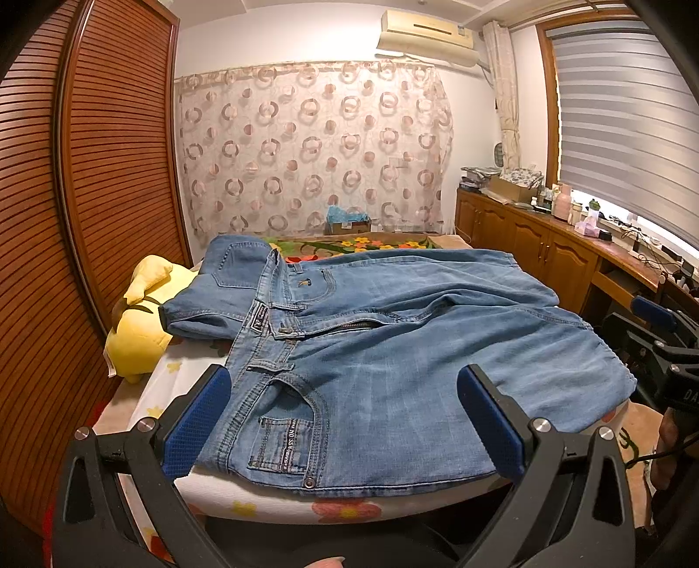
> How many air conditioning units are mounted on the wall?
One unit
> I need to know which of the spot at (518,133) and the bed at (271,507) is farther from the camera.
The spot at (518,133)
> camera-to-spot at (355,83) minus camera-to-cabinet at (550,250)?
About 42.3 centimeters
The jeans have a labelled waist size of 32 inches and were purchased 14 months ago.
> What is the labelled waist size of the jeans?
32 inches
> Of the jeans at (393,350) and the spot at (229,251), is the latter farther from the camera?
Yes
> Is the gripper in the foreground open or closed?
It is open
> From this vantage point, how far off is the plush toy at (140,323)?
About 45.5 centimeters
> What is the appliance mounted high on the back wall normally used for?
It is normally used for cooling or heating the air in a room.
